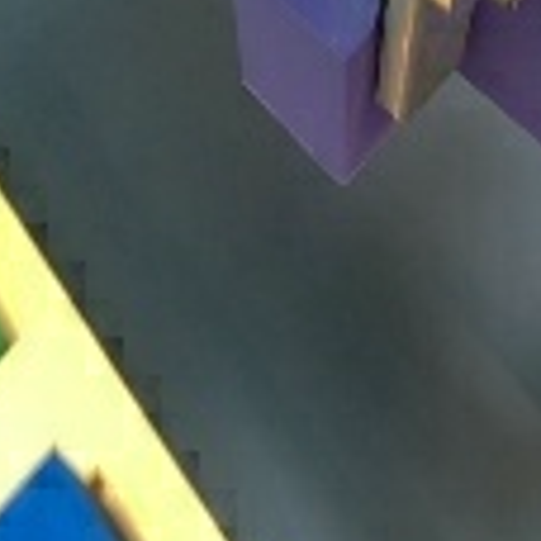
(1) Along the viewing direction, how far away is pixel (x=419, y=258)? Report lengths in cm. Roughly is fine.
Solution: 25 centimeters
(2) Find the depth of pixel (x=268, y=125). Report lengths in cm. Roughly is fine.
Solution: 27 centimeters
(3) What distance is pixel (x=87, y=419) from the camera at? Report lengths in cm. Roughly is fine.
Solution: 18 centimeters
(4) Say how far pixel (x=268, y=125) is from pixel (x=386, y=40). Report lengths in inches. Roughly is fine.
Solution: 5 inches
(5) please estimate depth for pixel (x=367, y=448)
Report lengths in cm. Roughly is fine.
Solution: 23 centimeters
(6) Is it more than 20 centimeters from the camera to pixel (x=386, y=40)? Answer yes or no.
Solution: No
